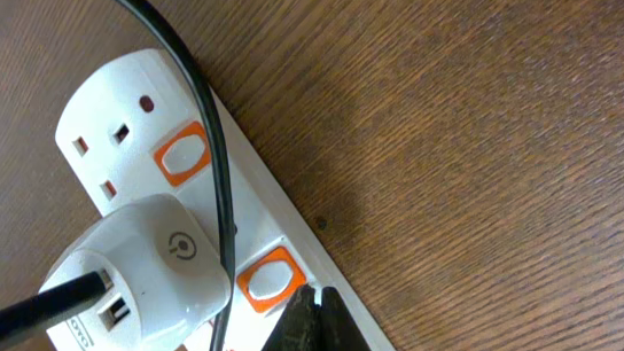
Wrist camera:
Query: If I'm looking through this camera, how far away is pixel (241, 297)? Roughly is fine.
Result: Roughly 13 cm from the viewpoint.
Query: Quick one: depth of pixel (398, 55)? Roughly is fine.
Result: Looks like 12 cm.
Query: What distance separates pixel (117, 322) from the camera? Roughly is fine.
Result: Close to 11 cm.
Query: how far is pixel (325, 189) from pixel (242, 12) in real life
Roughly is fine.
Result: Looks like 8 cm.
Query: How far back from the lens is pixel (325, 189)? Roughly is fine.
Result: Looks like 14 cm.
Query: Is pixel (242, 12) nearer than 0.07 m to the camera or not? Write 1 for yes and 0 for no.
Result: 0
